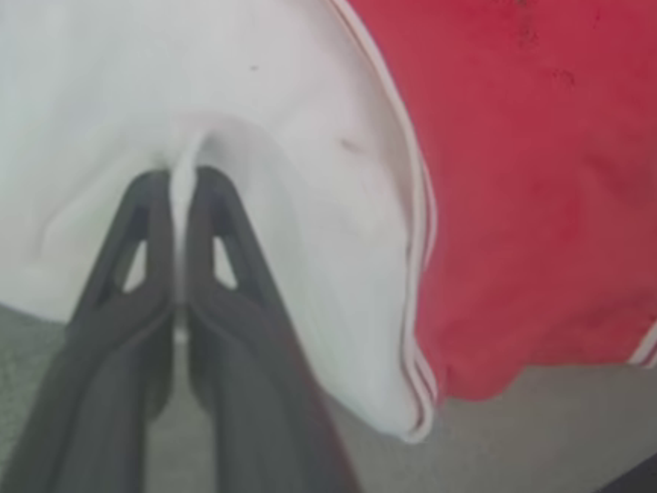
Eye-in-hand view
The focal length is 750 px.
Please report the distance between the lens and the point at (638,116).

Approximately 21.5 centimeters

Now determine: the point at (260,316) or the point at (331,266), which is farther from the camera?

The point at (331,266)

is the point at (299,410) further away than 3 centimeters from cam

Yep

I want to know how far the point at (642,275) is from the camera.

Approximately 21.0 centimeters

